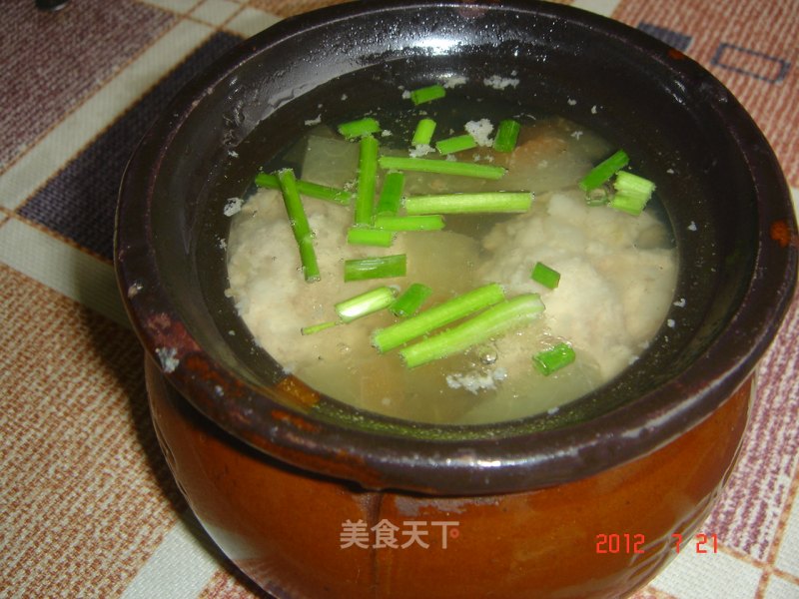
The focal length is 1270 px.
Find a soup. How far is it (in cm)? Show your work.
Position in the image: (450, 268)
Endpoints: (231, 268), (674, 272)
Size in pixels = sqrt((674 - 231)^2 + (272 - 268)^2) = 443 px
Actual size: about 12.1 cm
Depth = focal length * actual size / size in pixels = 1270 * 12.1 / 443 = 34.7 cm
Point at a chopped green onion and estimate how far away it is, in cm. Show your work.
Position in the image: (475, 330)
Endpoints: (404, 360), (541, 302)
Size in pixels = sqrt((541 - 404)^2 + (360 - 302)^2) = 149 px
Actual size: about 3.9 cm
Depth = focal length * actual size / size in pixels = 1270 * 3.9 / 149 = 33.2 cm
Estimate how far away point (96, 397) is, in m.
0.435
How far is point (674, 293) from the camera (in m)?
0.337
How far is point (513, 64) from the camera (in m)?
0.384
